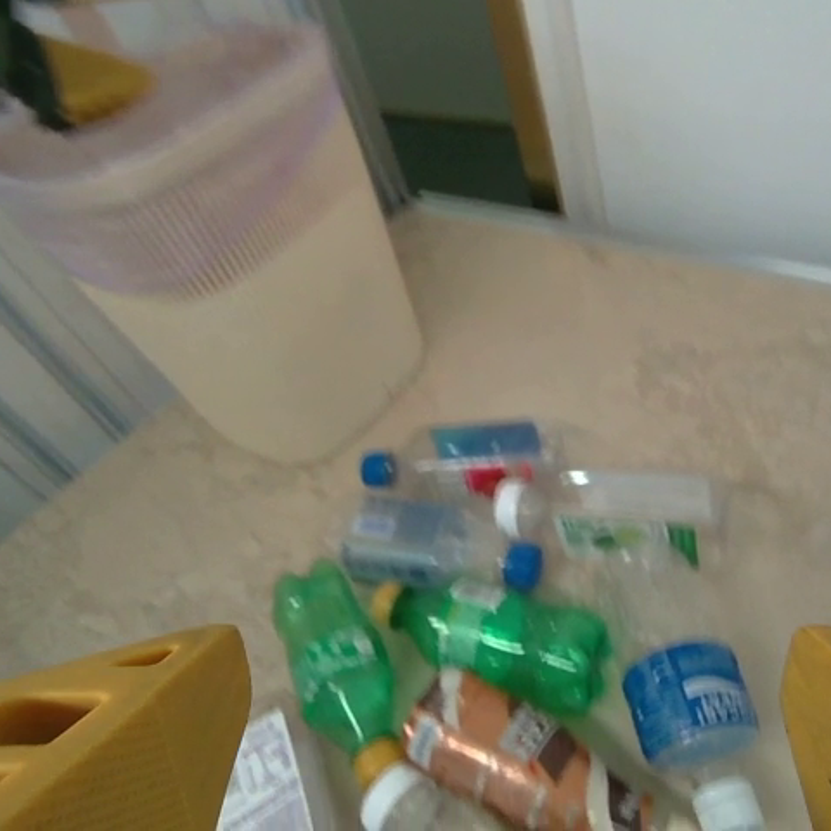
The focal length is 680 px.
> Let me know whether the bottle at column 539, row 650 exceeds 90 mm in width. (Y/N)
N
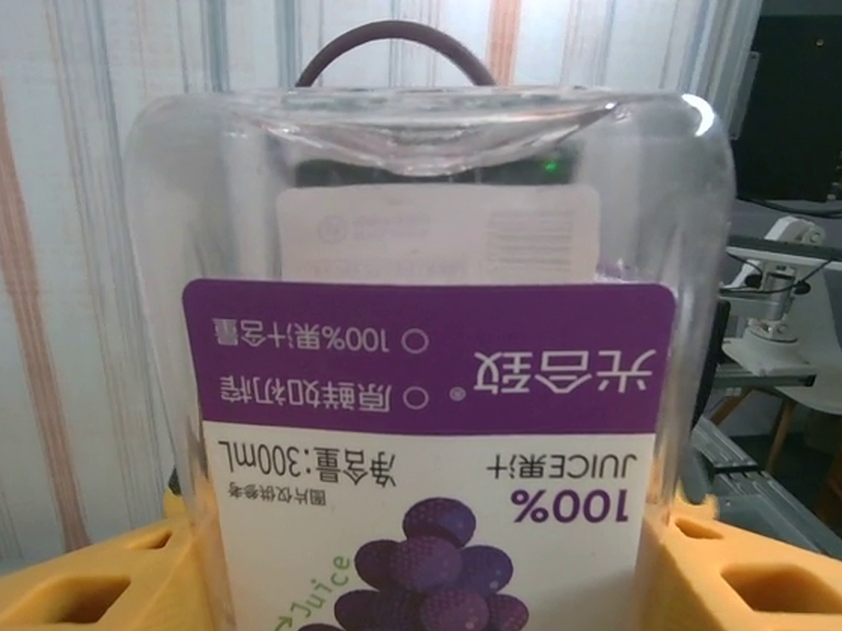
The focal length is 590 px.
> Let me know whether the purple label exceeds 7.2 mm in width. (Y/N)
Y
